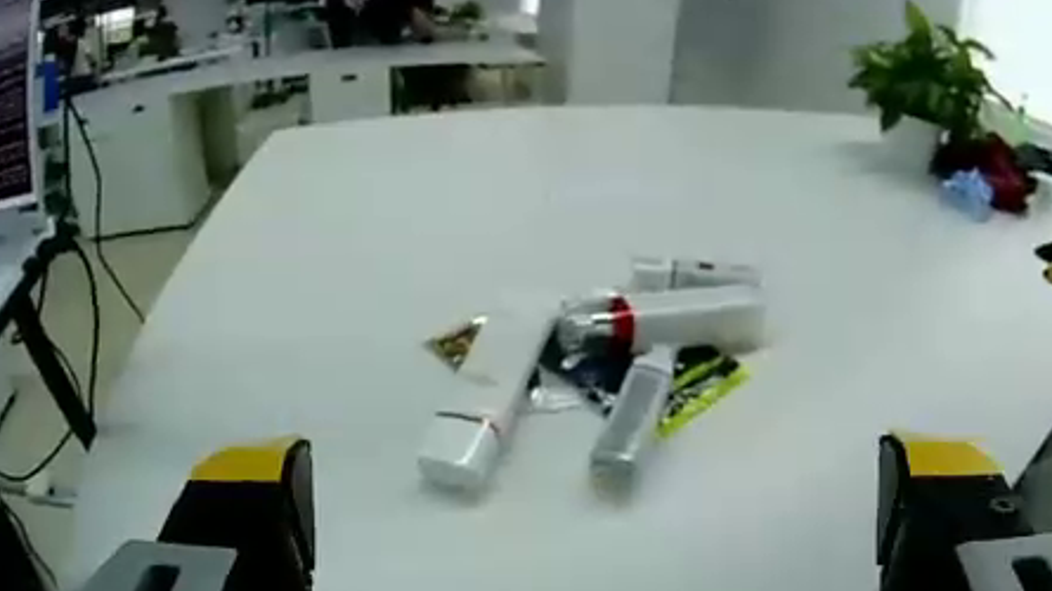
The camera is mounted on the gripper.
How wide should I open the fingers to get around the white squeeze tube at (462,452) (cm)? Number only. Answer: 4.4
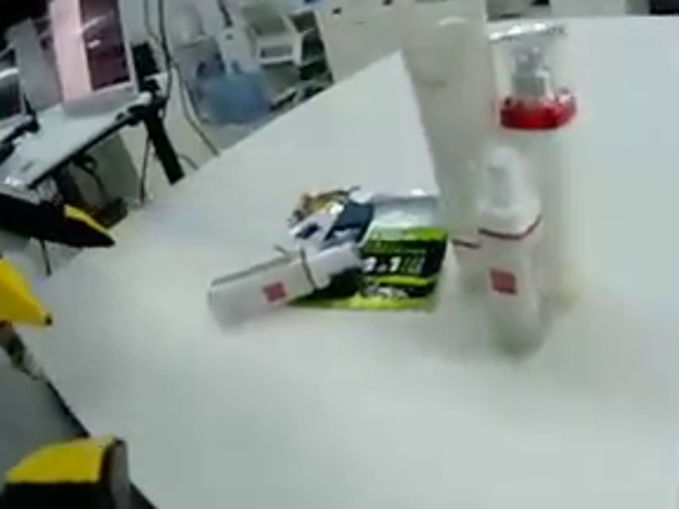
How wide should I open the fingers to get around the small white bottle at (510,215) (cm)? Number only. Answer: 2.8
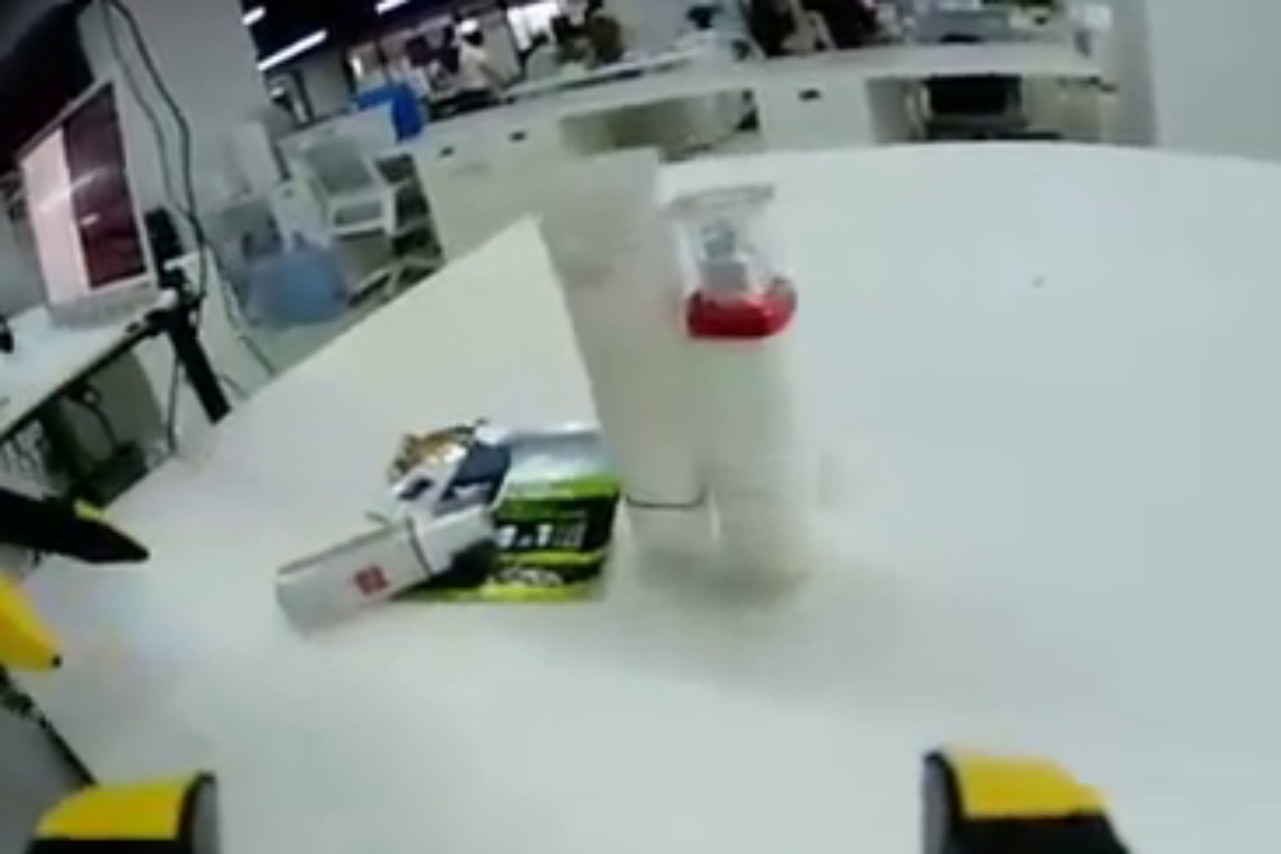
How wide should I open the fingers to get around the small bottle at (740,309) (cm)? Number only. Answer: 3.8
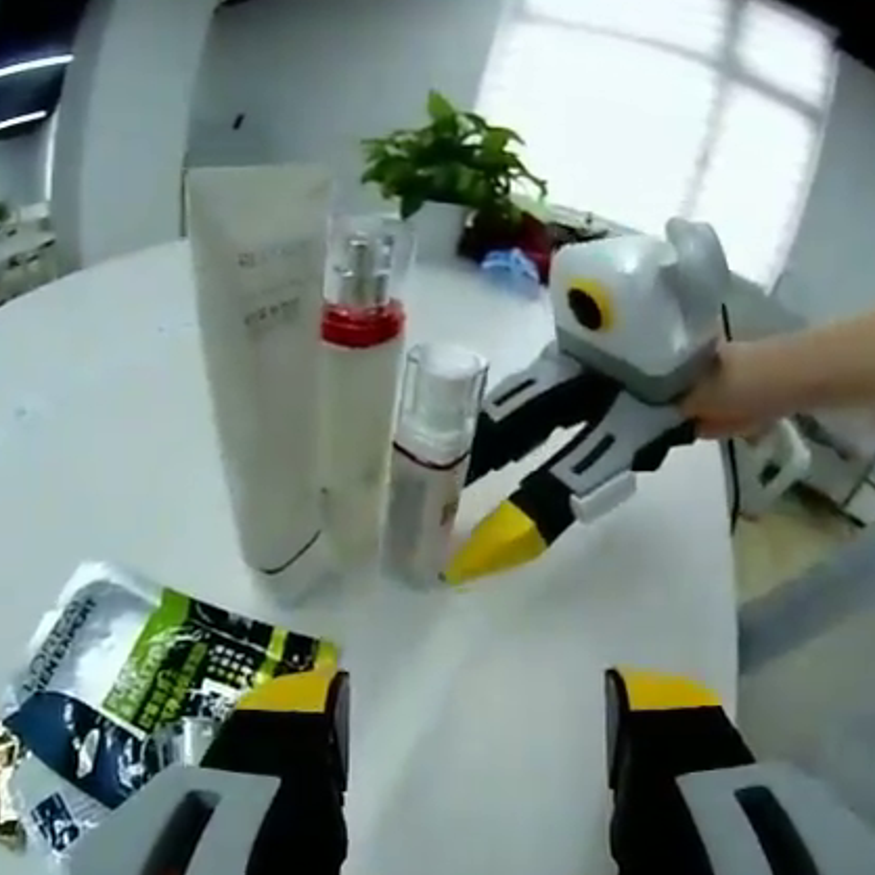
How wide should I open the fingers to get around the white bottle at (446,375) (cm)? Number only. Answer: 3.1
